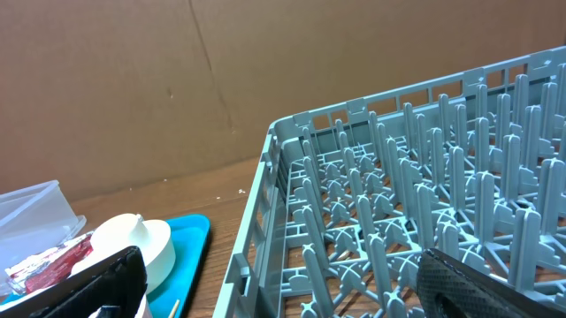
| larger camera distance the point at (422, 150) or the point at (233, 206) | point at (233, 206) |
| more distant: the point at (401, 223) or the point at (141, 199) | point at (141, 199) |
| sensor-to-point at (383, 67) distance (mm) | 563 |
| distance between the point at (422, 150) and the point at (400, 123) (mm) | 82 |
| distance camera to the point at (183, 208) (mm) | 545 |
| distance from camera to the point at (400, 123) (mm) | 479 |
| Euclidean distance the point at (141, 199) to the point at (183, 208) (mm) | 160 |
